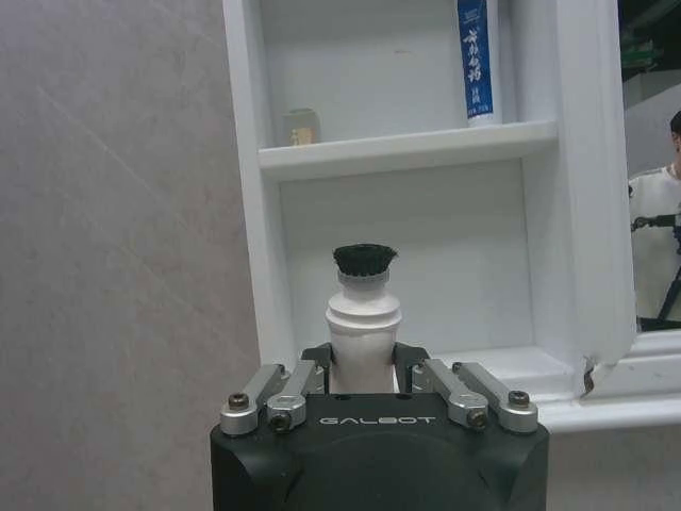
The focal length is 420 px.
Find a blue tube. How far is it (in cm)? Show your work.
Location: (477, 59)
Opposite edges: (463, 63), (490, 61)
Apparent span = sqrt((490 - 463)**2 + (63 - 61)**2) = 27 px
Real span ~ 2.6 cm
Distance = focal length * real span / apparent span = 420 * 2.6 / 27 = 40.4 cm
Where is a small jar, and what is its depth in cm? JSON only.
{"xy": [301, 127], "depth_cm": 39.6}
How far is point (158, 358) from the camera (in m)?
0.483
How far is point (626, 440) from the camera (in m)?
0.459
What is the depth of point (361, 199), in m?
0.457
